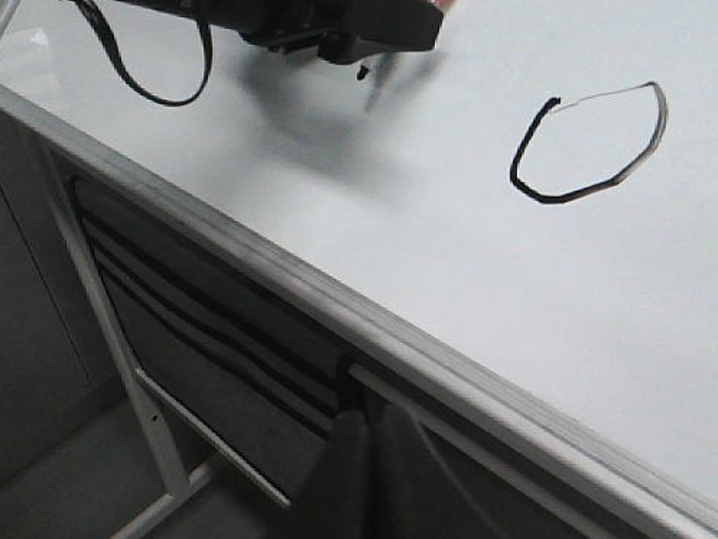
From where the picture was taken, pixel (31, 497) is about one hundred twenty-nine centimetres away.
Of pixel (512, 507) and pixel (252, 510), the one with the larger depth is pixel (252, 510).
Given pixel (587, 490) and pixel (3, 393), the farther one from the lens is pixel (3, 393).
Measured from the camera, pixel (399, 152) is forty centimetres away.
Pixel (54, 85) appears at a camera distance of fifty-nine centimetres.
